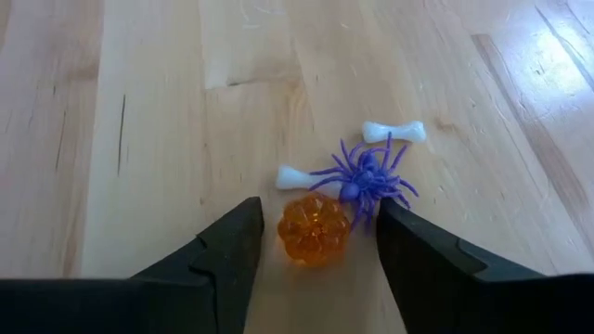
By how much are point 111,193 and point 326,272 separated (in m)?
0.073

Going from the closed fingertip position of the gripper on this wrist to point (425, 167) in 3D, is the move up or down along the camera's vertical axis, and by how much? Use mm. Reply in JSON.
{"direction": "up", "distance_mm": 18}

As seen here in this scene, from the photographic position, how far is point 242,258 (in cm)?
7.8

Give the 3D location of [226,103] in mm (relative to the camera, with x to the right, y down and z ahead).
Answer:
(-25, -23, 112)

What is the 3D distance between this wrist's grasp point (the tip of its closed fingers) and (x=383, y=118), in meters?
0.043

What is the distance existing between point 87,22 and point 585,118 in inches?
8.06

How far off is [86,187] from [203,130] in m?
0.042

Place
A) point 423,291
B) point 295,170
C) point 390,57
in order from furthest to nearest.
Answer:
point 390,57 → point 295,170 → point 423,291

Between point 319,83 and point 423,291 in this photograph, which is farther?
point 319,83

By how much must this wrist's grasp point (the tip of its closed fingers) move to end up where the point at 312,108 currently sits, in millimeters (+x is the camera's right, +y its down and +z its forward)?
(-4, -40, 4)

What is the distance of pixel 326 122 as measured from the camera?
4.38 inches

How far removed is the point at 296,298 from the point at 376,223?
36 mm

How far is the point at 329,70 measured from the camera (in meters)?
0.120

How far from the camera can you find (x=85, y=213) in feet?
0.309

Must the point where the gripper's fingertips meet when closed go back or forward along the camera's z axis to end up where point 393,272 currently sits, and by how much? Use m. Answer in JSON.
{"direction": "back", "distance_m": 0.020}

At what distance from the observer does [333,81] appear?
4.66 inches

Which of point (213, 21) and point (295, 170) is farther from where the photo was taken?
point (213, 21)

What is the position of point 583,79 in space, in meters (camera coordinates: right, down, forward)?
(0.122, -0.036, 0.126)

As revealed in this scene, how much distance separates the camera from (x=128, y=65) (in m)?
0.116

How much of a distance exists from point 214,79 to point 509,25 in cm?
13.4

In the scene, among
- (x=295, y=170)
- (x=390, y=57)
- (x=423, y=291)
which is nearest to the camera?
(x=423, y=291)

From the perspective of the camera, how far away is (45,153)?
0.101 metres

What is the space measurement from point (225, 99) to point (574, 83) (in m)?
0.144

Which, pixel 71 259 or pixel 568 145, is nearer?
pixel 71 259

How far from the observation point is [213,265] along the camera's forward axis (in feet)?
0.199

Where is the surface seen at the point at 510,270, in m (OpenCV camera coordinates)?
(0.044, 0.022, 0.061)

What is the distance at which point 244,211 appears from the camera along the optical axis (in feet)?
0.299
